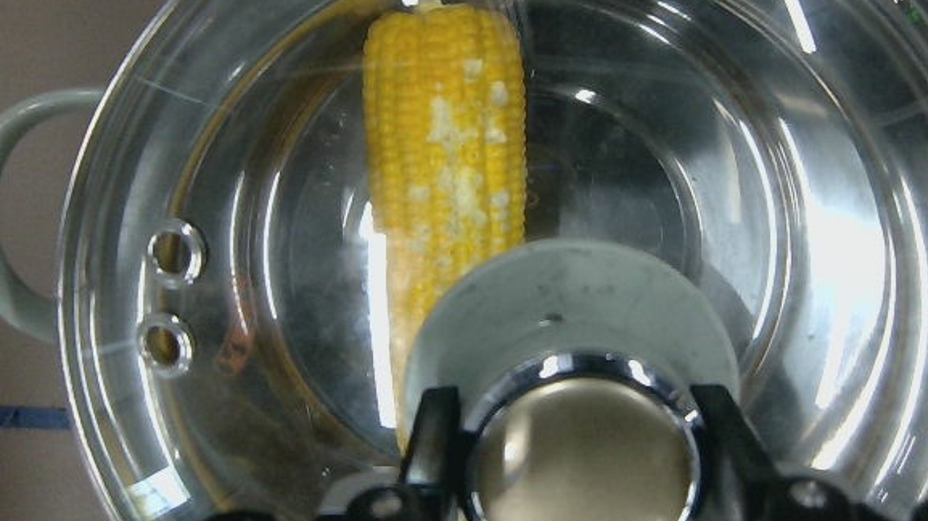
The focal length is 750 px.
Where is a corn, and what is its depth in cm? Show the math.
Location: (444, 86)
Edges: (373, 205), (524, 201)
Span in the image = √((524 − 373)² + (205 − 201)²) = 151 px
True span ≈ 4.7 cm
Distance = focal length × true span ÷ span in the image = 750 × 4.7 ÷ 151 = 23.3 cm
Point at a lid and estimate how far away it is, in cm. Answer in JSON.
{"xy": [763, 110], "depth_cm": 22.9}
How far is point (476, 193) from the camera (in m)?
0.223
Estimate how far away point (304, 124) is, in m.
0.228
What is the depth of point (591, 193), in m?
0.278
